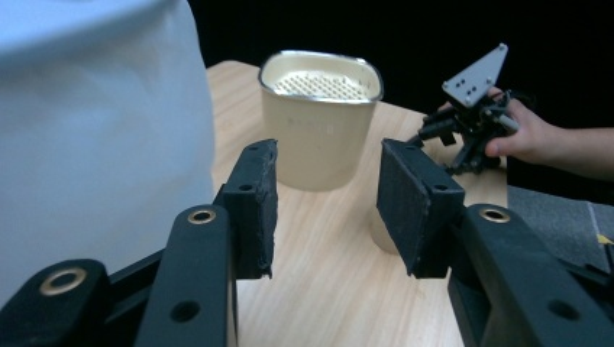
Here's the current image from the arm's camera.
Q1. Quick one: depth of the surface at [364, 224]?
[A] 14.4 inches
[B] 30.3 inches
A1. [A] 14.4 inches

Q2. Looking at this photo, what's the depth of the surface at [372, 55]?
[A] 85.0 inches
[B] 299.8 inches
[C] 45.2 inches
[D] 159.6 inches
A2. [C] 45.2 inches

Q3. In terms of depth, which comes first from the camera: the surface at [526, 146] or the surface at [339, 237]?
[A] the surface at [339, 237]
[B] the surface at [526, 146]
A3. [A] the surface at [339, 237]

